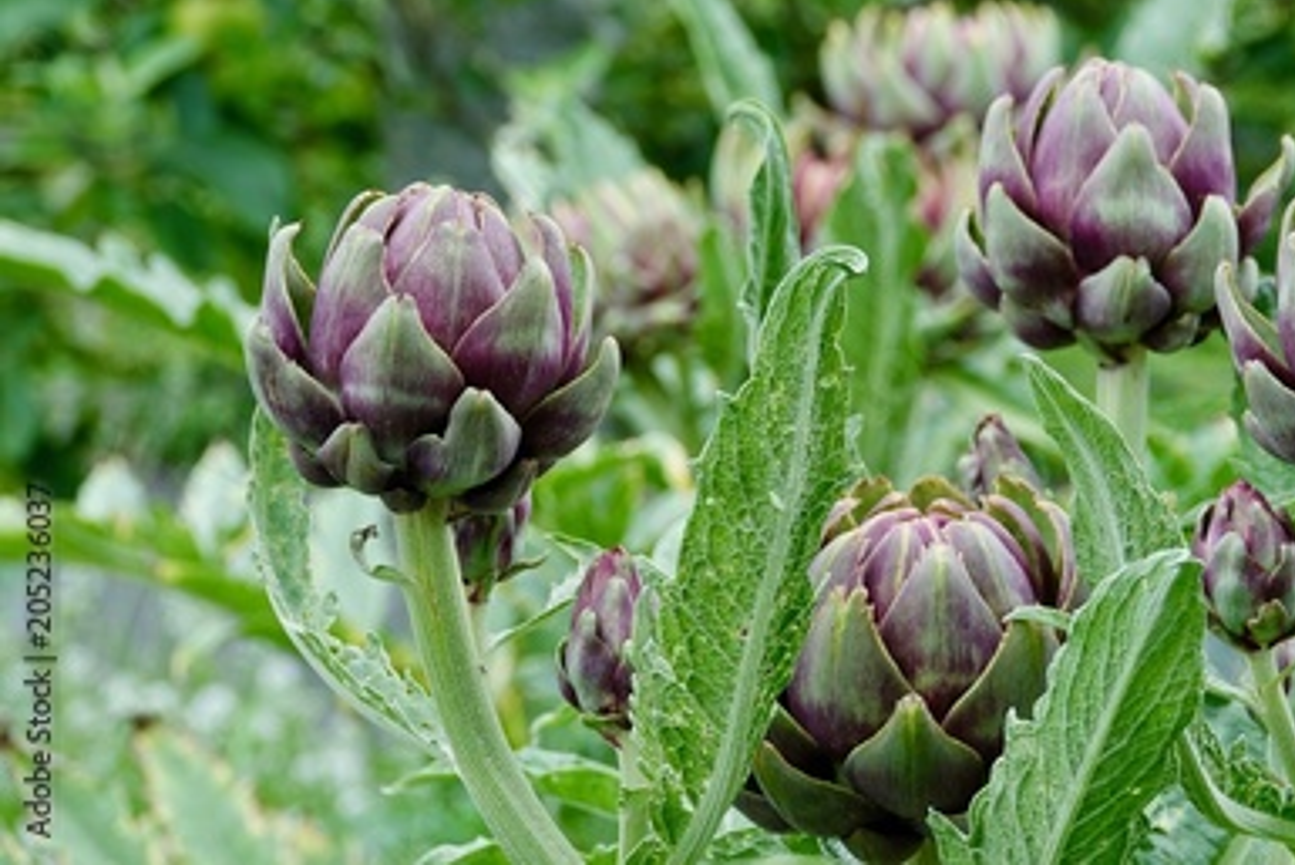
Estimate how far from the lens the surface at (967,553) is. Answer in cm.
Maybe 95.6 cm.
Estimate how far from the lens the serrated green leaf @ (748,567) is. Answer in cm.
Maybe 95.3 cm.
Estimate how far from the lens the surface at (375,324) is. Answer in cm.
Maybe 93.2 cm.
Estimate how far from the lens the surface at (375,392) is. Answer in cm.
Maybe 94.1 cm.
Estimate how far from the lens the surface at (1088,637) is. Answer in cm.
Maybe 90.5 cm.
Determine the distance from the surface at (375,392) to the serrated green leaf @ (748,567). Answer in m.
Looks like 0.104 m.
